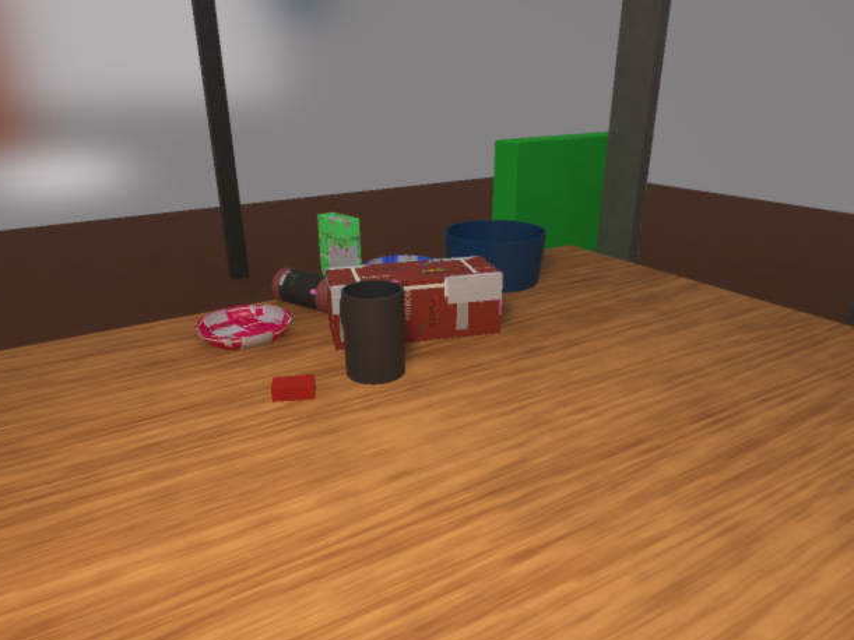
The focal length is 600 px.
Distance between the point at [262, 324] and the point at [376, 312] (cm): 25cm
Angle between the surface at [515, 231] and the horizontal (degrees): 87 degrees
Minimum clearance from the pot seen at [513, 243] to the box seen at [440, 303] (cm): 8cm
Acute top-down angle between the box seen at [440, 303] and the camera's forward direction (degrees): 76 degrees
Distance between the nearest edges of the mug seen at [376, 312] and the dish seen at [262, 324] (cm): 9cm
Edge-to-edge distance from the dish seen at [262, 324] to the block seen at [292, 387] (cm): 11cm
